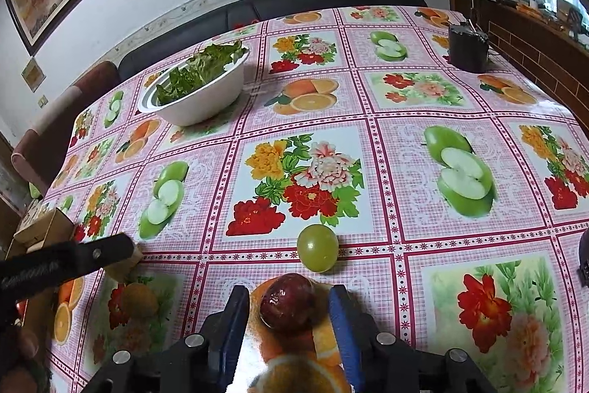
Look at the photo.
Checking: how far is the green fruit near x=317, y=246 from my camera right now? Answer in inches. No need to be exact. ~5 inches.
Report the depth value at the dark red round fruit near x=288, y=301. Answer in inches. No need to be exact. ~4 inches.
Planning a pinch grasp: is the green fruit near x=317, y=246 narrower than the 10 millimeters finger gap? Nope.
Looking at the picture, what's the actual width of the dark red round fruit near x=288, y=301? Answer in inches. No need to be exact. ~1 inch.
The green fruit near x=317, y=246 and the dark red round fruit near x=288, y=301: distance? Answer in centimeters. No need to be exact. ~3 centimeters.
